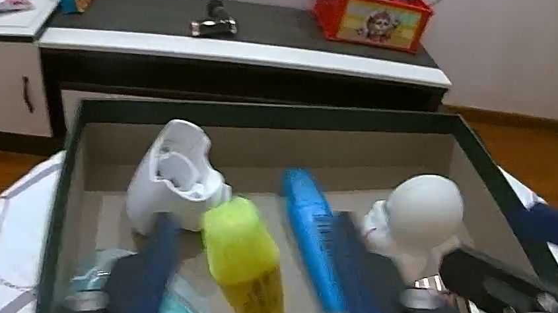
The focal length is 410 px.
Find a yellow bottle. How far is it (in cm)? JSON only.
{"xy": [242, 250], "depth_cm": 14.2}
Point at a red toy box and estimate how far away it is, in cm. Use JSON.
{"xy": [356, 18], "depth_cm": 116.0}
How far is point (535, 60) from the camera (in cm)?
157.8
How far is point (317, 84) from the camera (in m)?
1.111
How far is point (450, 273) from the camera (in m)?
0.129
